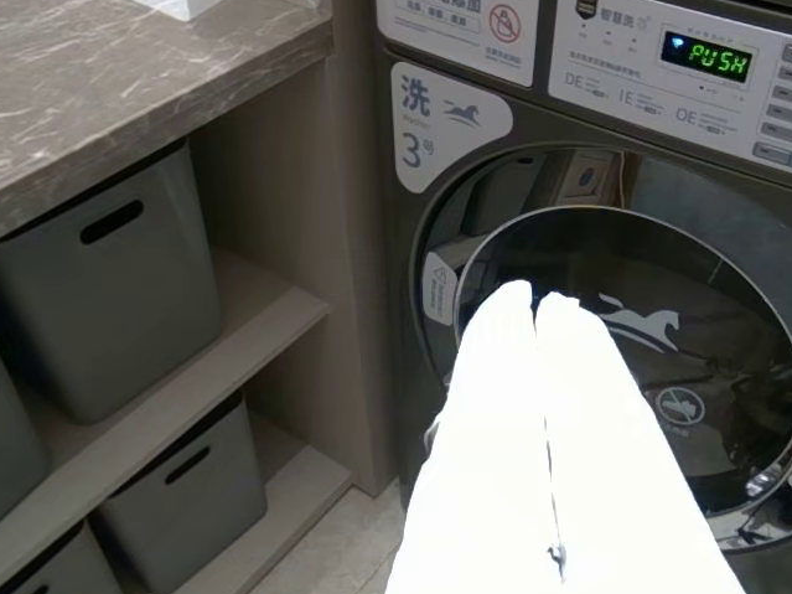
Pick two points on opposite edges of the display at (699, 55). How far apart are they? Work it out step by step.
Physical size ≈ 6.7 cm
Edge pixels: (663, 46), (748, 68)
Apparent size = sqrt((748 - 663)^2 + (68 - 46)^2) = 88 px
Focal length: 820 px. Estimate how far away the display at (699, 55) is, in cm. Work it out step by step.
Distance from the camera = focal length * physical size / apparent size = 820 * 6.7 / 88 = 62.4 cm
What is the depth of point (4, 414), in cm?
83.4
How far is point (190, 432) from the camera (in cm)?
111.9
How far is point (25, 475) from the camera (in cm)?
90.2
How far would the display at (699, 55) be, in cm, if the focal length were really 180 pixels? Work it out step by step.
Distance from the camera = focal length * physical size / apparent size = 180 * 6.7 / 88 = 13.7 cm
